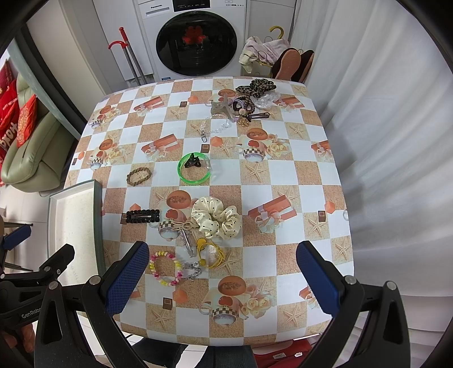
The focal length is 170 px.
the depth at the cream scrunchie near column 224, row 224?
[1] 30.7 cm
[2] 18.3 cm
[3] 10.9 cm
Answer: 1
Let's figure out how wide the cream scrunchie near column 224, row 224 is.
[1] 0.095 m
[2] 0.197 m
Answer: 1
